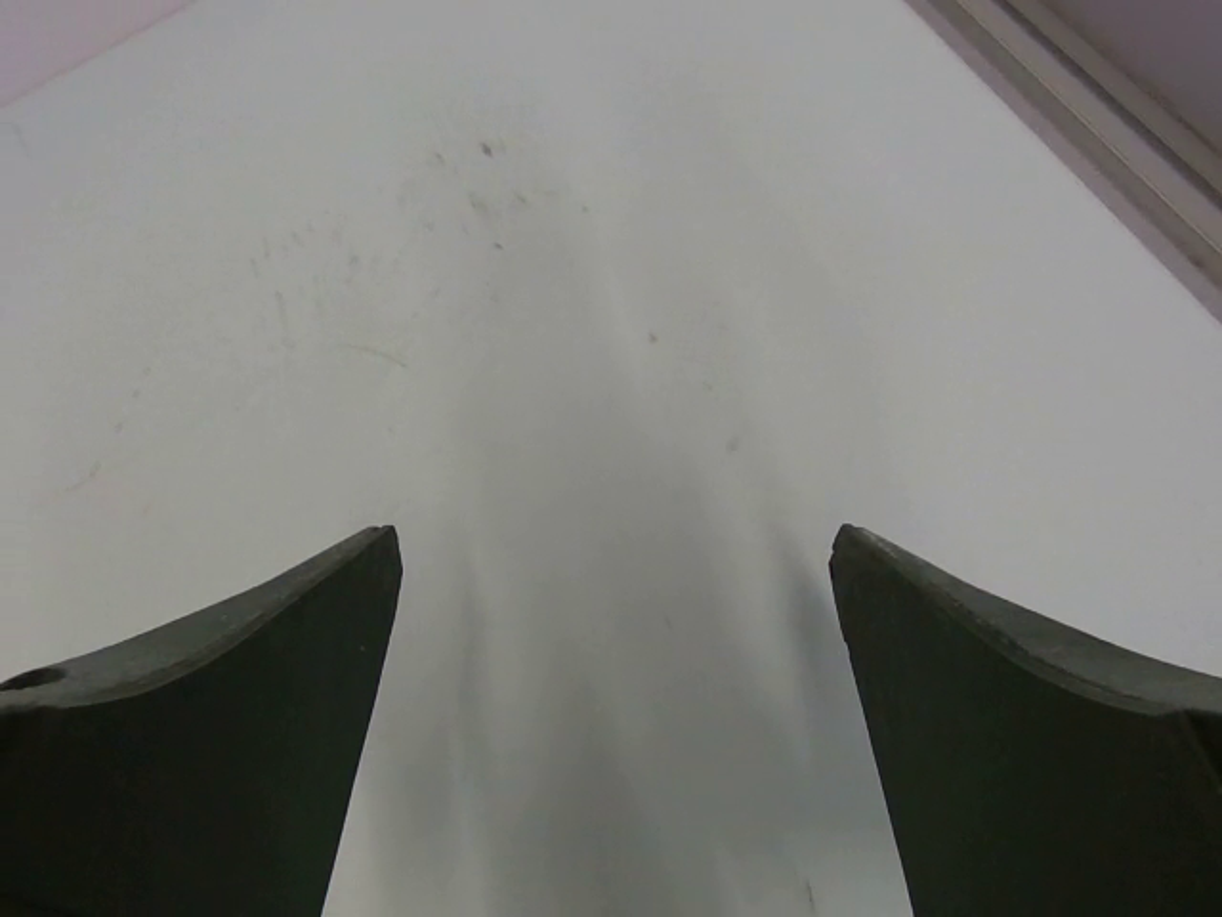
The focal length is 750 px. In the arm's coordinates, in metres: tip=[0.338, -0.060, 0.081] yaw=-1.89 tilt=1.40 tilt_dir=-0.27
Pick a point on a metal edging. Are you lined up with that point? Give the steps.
Metal edging: pixel (1108, 134)
Where the gripper would land, going straight down: (673, 617)
Error right in the picture ~ 0.153 m
Error up in the picture ~ 0.149 m
Picture right, in the arm's axes = (cos(yaw), sin(yaw)) = (cos(-1.89), sin(-1.89)) = (-0.314, -0.949)
Picture up, in the arm's axes = (-sin(yaw), cos(yaw)) = (0.949, -0.314)
Move = error right * picture right + error up * picture up = 0.153 * (-0.314, -0.949) + 0.149 * (0.949, -0.314) = (0.093, -0.192) m
Target = tip + move = (0.338, -0.060) + (0.093, -0.192) = (0.431, -0.252) m
Length of the move = sqrt(0.093**2 + (-0.192)**2) = 0.213 m
Lined up (within 0.02 m)? 0.213 >= 0.02, so no
